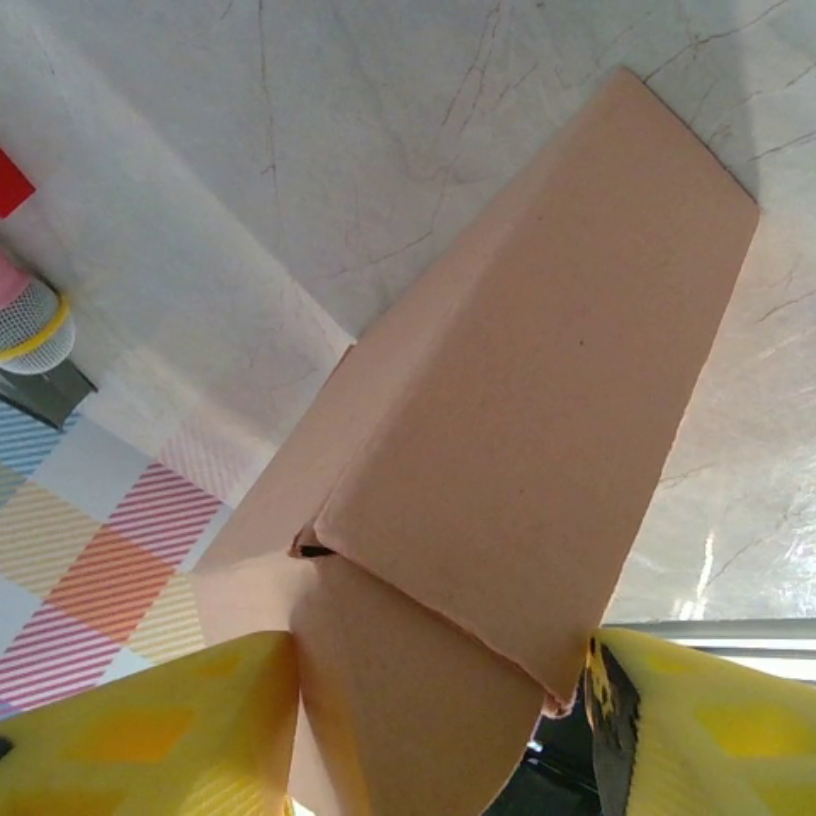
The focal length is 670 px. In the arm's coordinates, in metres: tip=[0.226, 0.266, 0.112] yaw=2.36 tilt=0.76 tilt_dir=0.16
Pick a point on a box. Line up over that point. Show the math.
Box: pixel (558, 374)
Where the gripper would land: (441, 662)
Error right in the image: about -0.003 m
Error up in the image: about 0.016 m
Image right, in the arm's axes = (cos(yaw), sin(yaw)) = (cos(2.36), sin(2.36)) = (-0.710, 0.704)
Image up, in the arm's axes = (-sin(yaw), cos(yaw)) = (-0.704, -0.710)
Move = error right * image right + error up * image up = -0.003 * (-0.710, 0.704) + 0.016 * (-0.704, -0.710) = (-0.009, -0.013) m
New position = tip + move = (0.226, 0.266) + (-0.009, -0.013) = (0.217, 0.253) m
Length of the move = sqrt((-0.009)^2 + (-0.013)^2) = 0.016 m
Lined up before moving (within 0.02 m)? 0.016 < 0.02, so yes
